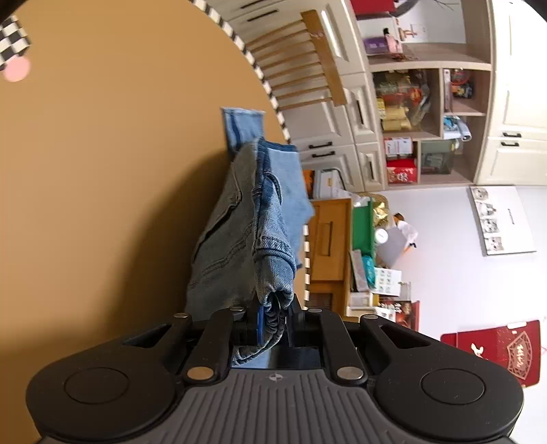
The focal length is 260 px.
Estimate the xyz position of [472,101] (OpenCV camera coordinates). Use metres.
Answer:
(1.096, -0.758, 0.970)

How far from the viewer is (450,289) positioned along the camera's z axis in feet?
3.642

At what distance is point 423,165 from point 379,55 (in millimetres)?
768

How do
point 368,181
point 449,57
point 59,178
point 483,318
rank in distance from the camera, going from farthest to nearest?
1. point 368,181
2. point 483,318
3. point 449,57
4. point 59,178

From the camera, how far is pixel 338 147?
1277mm

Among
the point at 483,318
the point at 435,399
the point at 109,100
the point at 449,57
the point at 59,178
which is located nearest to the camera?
the point at 435,399

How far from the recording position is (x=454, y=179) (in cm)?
135.1

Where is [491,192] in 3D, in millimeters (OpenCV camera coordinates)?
(1403, -290, 1222)

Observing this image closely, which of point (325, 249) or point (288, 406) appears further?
point (325, 249)

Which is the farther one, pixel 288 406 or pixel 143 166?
pixel 143 166

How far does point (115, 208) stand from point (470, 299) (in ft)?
4.857

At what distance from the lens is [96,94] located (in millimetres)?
153

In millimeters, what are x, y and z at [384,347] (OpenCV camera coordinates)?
(33, 34, 70)

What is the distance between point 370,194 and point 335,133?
48.7 cm

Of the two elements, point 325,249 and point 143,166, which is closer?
point 143,166

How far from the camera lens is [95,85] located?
150 mm

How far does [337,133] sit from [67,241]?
127.3cm

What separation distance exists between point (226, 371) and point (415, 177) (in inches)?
63.64

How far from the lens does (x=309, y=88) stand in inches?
37.15

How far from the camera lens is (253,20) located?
725mm

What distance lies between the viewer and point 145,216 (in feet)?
0.690

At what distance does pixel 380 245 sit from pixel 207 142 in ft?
2.931

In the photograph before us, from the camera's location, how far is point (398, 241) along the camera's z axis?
1.012m
